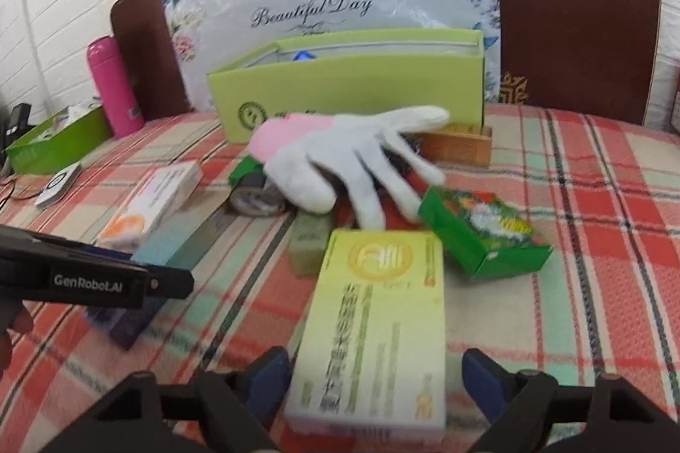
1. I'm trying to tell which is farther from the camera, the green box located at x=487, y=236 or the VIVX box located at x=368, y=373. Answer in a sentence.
It would be the green box.
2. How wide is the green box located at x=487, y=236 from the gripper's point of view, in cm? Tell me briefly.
Close to 7.5 cm.
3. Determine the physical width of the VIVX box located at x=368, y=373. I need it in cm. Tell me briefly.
Just about 6.5 cm.
